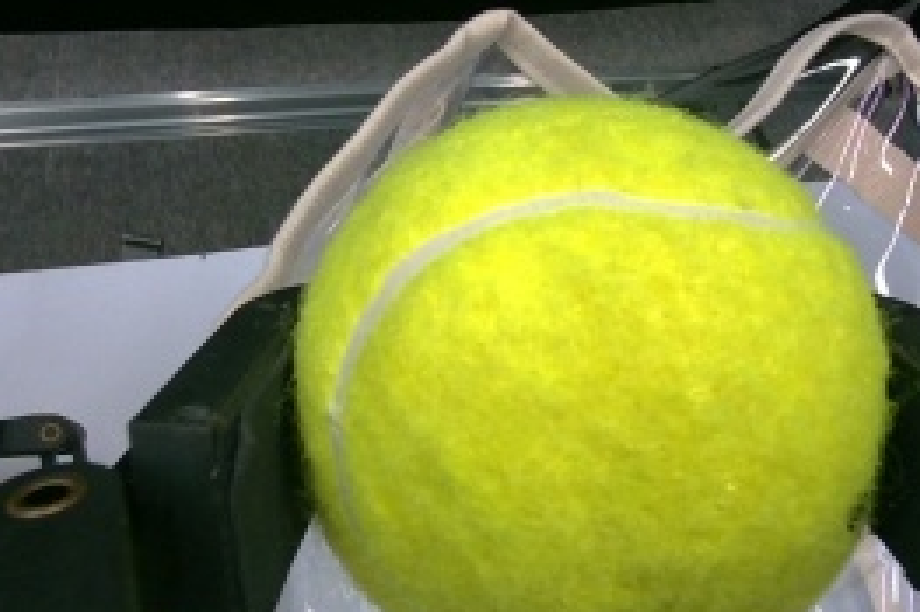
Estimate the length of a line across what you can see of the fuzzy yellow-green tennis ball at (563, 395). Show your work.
Physical size: about 6.2 cm
Edges: (295, 395), (886, 395)
Size in the image = 886 - 295 = 591 px
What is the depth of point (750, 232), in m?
0.07
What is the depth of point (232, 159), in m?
1.22
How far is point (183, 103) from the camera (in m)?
1.26
